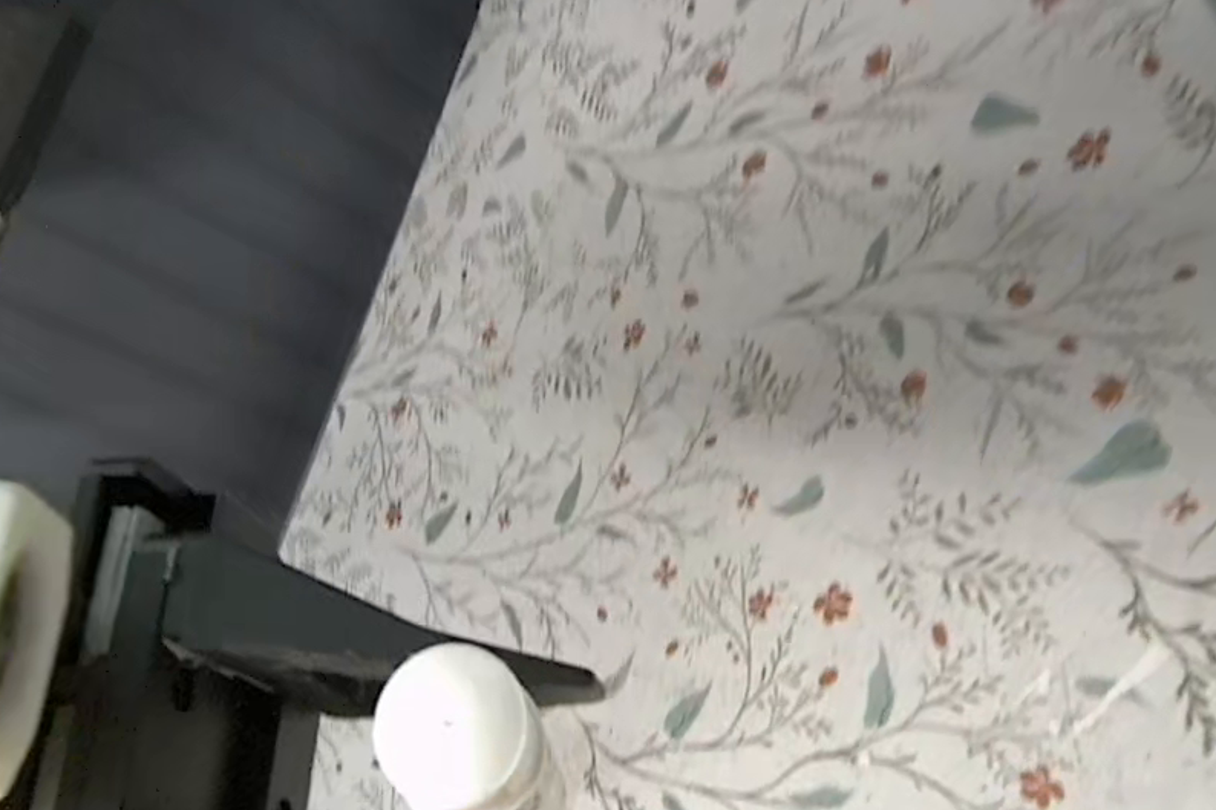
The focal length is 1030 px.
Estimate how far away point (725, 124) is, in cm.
57.6
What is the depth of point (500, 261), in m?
0.690
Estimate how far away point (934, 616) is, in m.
0.403
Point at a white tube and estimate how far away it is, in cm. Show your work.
Position in the image: (455, 738)
Endpoints: (396, 789), (529, 693)
Span in the image = √((529 − 396)² + (789 − 693)²) = 164 px
Real span ≈ 2.4 cm
Depth = focal length × real span ÷ span in the image = 1030 × 2.4 ÷ 164 = 15.1 cm
